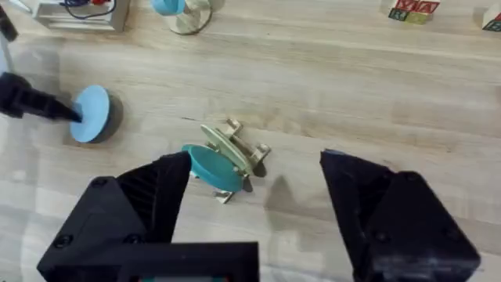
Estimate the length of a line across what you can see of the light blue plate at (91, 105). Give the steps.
Actual size ≈ 11.6 cm
Endpoints: (86, 142), (94, 85)
Apparent size = √((94 - 86)² + (142 - 85)²) = 58 px
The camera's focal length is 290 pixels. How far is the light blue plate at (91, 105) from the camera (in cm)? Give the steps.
Depth = focal length × actual size / apparent size = 290 × 11.6 / 58 = 58.0 cm
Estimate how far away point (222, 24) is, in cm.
58.3
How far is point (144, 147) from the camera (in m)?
0.548
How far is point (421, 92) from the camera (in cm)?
49.8
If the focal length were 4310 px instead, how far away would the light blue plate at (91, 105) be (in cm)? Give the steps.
Depth = focal length × actual size / apparent size = 4310 × 11.6 / 58 = 862.0 cm
